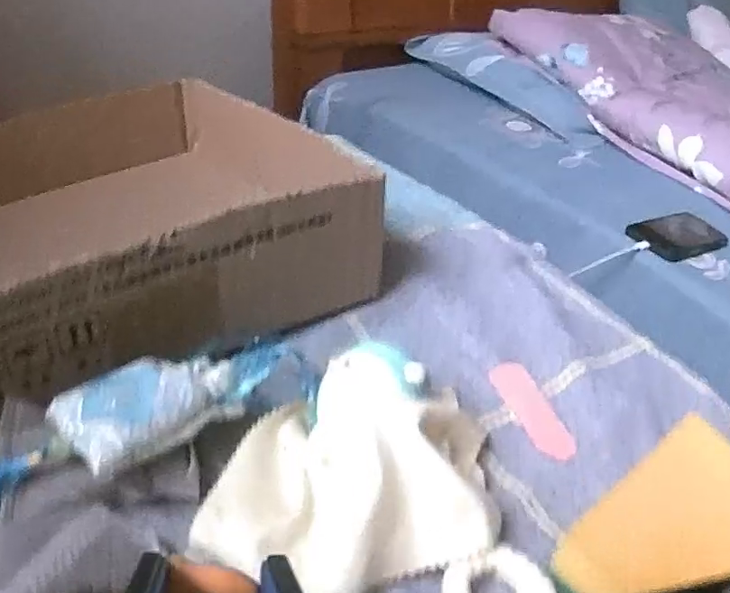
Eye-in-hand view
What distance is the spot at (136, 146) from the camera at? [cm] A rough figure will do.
It's 50 cm away.
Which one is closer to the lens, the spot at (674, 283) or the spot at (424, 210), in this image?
Looks like the spot at (424, 210).
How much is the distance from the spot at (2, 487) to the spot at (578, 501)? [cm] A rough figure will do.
Best guess: 24 cm.
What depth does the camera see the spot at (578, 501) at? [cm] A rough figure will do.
27 cm from the camera.
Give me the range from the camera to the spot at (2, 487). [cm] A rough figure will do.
Estimated at 22 cm.
